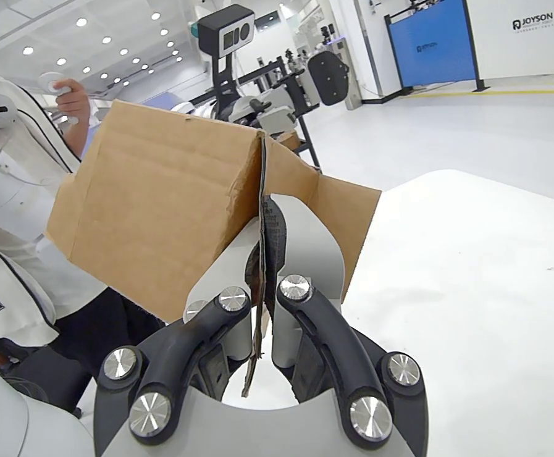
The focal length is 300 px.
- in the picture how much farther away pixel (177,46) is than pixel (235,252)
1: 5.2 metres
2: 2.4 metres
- 1: 5.2 metres
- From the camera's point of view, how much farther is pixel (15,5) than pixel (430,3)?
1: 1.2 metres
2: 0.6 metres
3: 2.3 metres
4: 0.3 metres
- 2: 0.6 metres
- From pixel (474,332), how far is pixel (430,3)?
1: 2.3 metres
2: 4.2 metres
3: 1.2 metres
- 2: 4.2 metres
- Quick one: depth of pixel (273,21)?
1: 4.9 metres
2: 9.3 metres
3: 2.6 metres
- 1: 4.9 metres
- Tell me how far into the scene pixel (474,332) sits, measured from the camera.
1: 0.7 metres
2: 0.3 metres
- 2: 0.3 metres
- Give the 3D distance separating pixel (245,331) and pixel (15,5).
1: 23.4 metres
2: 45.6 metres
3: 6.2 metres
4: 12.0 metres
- 3: 6.2 metres
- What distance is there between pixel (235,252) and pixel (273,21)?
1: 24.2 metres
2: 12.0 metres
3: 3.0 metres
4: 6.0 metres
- 4: 6.0 metres
